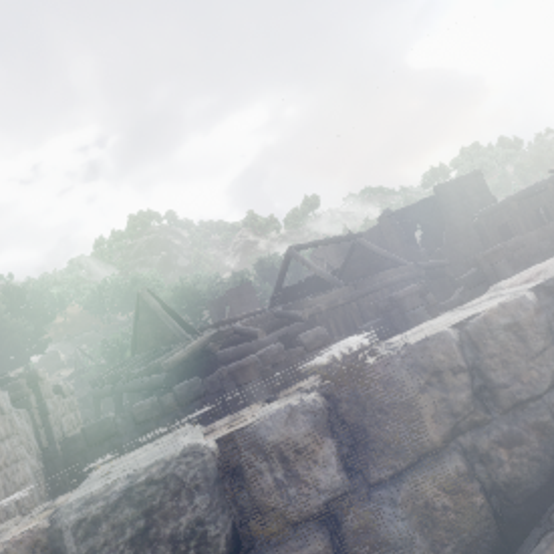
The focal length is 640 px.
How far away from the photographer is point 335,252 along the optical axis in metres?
56.0

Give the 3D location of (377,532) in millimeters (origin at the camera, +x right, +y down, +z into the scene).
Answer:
(409, 986, 2881)

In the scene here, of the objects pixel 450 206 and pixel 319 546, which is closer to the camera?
pixel 319 546

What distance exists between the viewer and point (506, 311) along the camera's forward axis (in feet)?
10.1

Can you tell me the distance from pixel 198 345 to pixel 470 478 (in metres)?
25.4

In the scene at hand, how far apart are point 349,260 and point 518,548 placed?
1544 inches

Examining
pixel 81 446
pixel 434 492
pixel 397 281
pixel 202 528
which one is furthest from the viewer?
pixel 397 281

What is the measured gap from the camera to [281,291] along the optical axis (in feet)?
134

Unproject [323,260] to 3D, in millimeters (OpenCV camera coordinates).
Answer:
(4190, -1946, 58647)

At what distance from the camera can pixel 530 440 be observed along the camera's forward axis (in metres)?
3.03

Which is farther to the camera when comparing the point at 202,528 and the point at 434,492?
the point at 434,492

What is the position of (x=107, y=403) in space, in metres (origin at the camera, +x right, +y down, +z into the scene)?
(-15.37, 10.75, 62.41)

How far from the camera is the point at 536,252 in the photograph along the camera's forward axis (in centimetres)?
2389

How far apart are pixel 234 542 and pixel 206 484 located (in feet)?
0.79

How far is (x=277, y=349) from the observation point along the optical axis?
677 inches

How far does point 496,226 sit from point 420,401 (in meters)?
32.1

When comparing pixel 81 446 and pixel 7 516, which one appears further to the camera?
pixel 81 446

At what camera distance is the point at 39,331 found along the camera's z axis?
73.3 meters

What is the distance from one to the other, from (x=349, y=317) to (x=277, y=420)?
31324 millimetres

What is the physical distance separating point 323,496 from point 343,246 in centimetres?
5295

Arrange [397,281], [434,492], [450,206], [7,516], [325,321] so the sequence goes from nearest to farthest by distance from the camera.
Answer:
[434,492]
[7,516]
[325,321]
[397,281]
[450,206]

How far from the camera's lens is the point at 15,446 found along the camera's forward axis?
14082mm

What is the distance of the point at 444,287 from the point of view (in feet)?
145
